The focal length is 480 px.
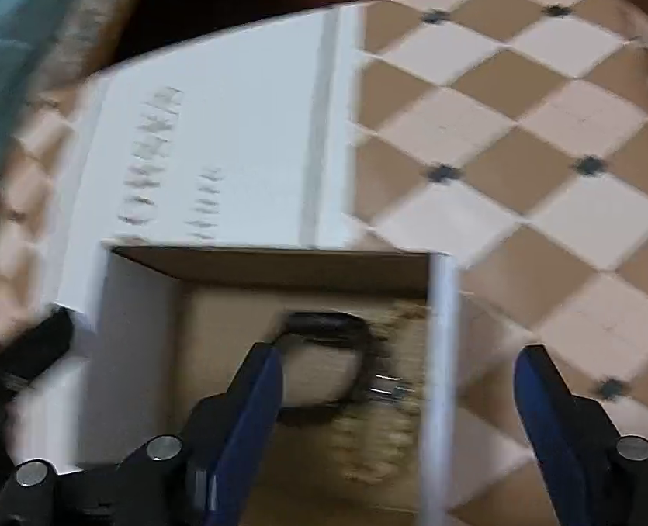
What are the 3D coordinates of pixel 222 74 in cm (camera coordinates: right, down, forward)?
(-7.9, -13.9, 33.4)

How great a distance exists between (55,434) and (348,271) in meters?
0.27

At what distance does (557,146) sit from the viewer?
0.23 m

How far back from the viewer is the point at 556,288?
0.712 feet

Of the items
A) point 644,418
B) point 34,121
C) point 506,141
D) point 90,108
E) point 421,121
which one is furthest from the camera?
point 34,121

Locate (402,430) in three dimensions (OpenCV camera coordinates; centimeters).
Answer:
(3.6, 8.1, 21.9)

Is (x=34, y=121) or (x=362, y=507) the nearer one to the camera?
(x=362, y=507)

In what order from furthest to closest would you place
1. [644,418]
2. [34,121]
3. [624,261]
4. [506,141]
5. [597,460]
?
[34,121] → [506,141] → [624,261] → [644,418] → [597,460]

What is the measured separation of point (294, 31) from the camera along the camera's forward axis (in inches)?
12.68

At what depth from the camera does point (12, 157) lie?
41.5 centimetres

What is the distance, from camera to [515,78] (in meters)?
0.25

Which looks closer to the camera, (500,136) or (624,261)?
(624,261)

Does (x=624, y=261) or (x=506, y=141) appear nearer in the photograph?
(x=624, y=261)

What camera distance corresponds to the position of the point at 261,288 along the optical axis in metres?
0.26

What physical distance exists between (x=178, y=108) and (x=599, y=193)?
294 millimetres

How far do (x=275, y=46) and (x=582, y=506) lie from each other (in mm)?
336

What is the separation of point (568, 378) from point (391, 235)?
0.12 meters

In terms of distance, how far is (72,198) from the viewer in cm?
35.6

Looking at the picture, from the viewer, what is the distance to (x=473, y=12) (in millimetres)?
276

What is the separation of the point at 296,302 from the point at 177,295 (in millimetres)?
80

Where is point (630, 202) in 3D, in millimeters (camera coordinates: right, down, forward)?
(159, -30, 212)

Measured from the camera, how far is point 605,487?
0.213ft

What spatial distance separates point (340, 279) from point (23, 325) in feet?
0.95
